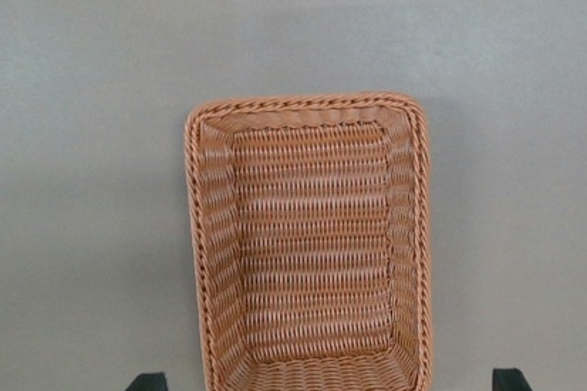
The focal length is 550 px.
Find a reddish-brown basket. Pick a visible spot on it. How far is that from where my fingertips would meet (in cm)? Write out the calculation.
Where the fingertips would meet: at (331, 380), depth ≈ 16.4 cm
Reddish-brown basket: at (309, 185), depth ≈ 61.6 cm
Ahead = object depth - fingertip depth = 61.6 - 16.4 = 45.2 cm
Right of the fingertips ≈ -5.4 cm
Down from the fingertips ≈ -5.4 cm
Distance = sqrt(ahead^2 + right^2 + down^2) = sqrt(45.2^2 + (-5.4)^2 + (-5.4)^2) = 45.8 cm
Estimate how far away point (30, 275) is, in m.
0.628
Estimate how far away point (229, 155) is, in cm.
60.5
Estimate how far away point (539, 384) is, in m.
0.656
